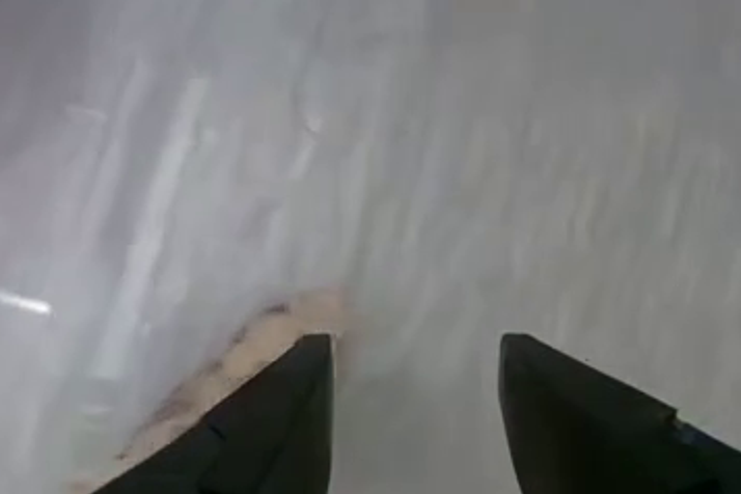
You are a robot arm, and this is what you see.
The pale tan twisted-wrapper candy near 233,362, left of the hand or right of it? Answer in a sentence. -> The side of the gripper that the pale tan twisted-wrapper candy near 233,362 is on is the left.
For this image, determine the depth of the pale tan twisted-wrapper candy near 233,362. Use inches. Answer in a sentence. -> The camera is separated from the pale tan twisted-wrapper candy near 233,362 by 6.8 inches.
